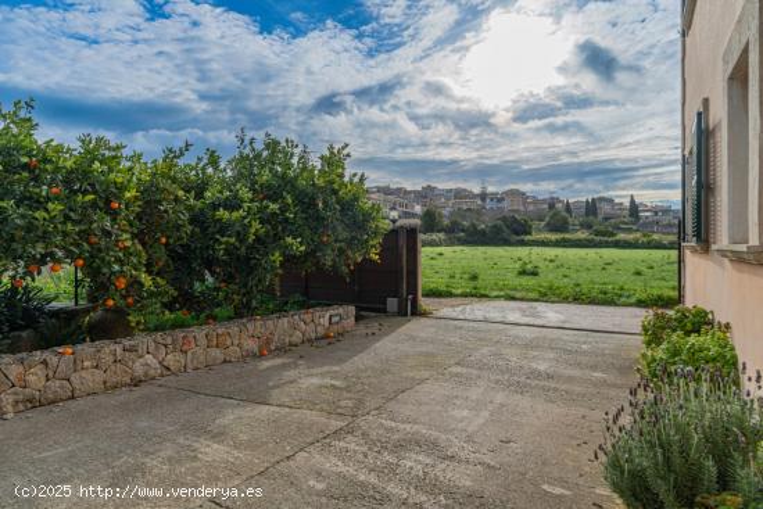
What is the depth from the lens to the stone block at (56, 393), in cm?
451.6
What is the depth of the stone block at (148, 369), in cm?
528.1
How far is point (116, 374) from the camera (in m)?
5.004
